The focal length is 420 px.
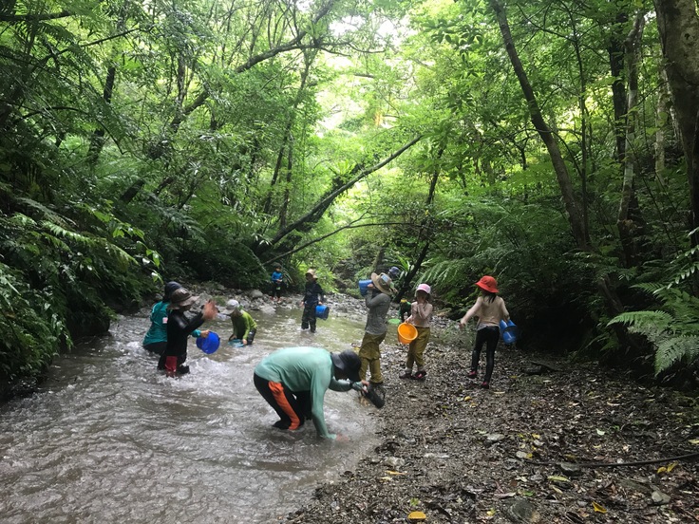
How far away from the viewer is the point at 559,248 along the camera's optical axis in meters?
7.76

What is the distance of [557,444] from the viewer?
3.99 m

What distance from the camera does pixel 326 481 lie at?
368cm

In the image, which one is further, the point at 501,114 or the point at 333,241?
the point at 333,241

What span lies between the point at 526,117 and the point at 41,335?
6.61 meters

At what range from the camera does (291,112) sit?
12375 millimetres

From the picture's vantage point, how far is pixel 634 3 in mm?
5180

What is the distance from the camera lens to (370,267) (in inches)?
883

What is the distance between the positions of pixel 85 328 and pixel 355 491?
18.4ft

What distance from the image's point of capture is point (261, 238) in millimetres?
14852

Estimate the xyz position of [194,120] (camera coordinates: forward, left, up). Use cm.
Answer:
(1005, 376, 344)

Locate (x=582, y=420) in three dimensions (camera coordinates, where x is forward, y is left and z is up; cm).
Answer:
(449, -252, -171)

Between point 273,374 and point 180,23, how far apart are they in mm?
5443

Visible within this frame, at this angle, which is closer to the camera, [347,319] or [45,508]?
[45,508]

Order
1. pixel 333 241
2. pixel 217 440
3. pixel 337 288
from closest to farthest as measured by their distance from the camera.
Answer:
pixel 217 440
pixel 333 241
pixel 337 288

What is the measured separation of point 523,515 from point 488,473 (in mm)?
737

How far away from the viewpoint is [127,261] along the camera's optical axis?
4.90 meters

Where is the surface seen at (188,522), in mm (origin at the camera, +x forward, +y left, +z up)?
(2934, 1137, -1842)

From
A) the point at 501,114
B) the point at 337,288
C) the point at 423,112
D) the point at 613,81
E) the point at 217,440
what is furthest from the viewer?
the point at 337,288

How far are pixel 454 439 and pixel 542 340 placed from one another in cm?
493

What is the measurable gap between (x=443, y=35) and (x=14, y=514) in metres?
6.68

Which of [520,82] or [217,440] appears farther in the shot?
[520,82]

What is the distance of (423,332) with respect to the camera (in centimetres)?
710
